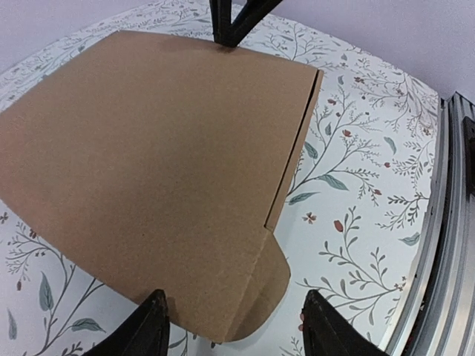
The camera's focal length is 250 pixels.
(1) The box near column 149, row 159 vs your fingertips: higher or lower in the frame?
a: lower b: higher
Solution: b
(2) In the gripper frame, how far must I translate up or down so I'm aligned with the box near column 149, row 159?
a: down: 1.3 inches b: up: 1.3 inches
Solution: b
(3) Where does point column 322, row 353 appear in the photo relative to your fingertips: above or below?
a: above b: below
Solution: b
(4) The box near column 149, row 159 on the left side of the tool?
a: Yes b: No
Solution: a
